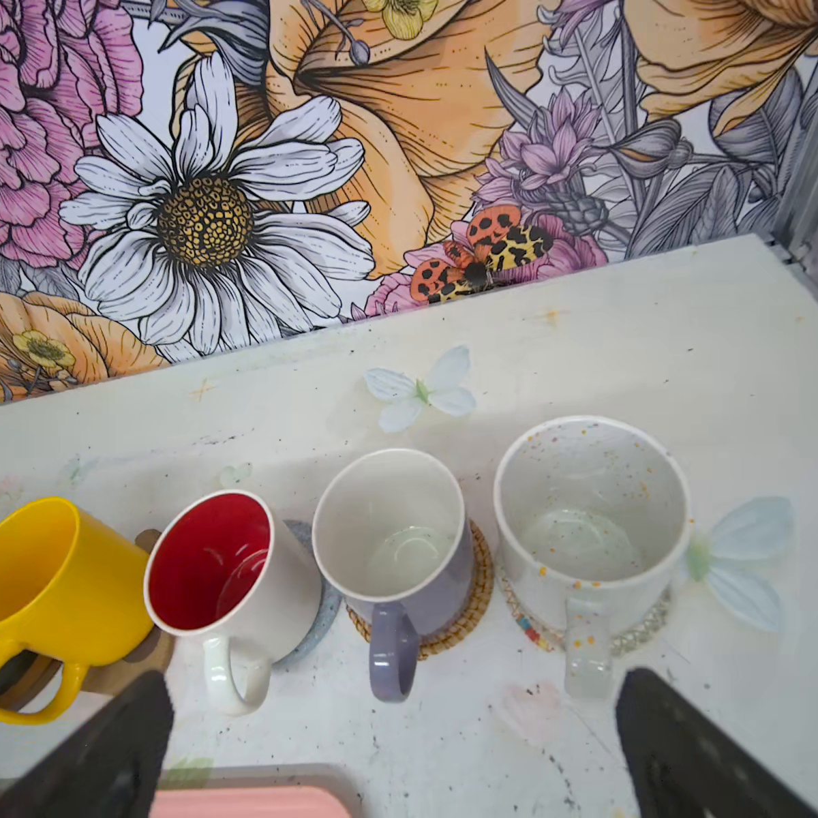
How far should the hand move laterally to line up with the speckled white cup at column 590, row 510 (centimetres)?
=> right by 12.7 cm
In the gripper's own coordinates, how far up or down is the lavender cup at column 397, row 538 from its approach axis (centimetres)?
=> down by 12.6 cm
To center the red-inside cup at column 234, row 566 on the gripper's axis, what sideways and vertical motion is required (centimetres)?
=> left by 12.4 cm, then down by 15.4 cm
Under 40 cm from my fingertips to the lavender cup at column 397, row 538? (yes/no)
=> yes
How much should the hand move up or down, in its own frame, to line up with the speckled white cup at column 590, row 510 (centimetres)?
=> down by 9.3 cm
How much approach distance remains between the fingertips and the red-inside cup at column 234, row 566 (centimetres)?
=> about 20.3 cm
